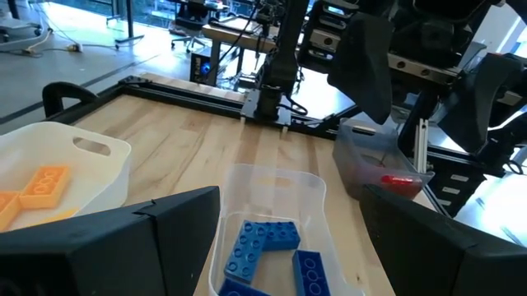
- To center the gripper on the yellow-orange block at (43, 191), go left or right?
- Confirmed: left.
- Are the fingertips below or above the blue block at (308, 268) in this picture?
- The fingertips appear above the blue block at (308, 268) in the picture.
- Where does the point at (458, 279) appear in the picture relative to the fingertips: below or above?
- In the picture, the point at (458, 279) is below the fingertips.
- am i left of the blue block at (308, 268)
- Yes
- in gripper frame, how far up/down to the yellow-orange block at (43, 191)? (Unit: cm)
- Move the gripper 10.5 centimeters down.
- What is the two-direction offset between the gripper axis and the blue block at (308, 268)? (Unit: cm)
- It's 3.9 centimeters right and 18.5 centimeters down in the gripper's frame.
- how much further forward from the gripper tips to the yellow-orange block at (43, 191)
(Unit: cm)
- Still 19.2 centimeters.
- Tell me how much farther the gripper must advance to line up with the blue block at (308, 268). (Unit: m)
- 0.153 meters from the fingertips.
